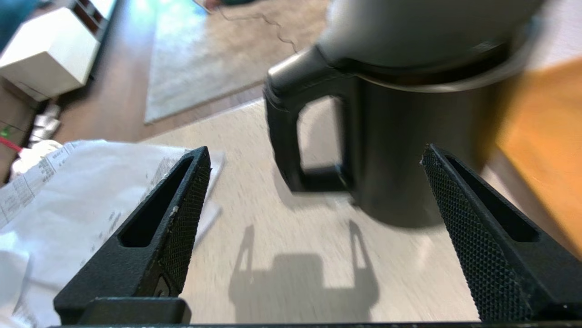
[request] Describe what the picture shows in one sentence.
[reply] Two black gripper fingers are spread apart in front of a dark container with a squarish handle on a light surface, with crumpled white paper or plastic to the left and an orange-brown object to the right.
[request] How far off is the spot at pixel [399, 160] from whoever took this picture in cm?
[reply] 20.2 cm
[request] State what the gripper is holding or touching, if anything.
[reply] The gripper's jaws are open and do not appear to be holding anything.
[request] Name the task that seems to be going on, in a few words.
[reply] Possibly reaching for a dark mug-like container
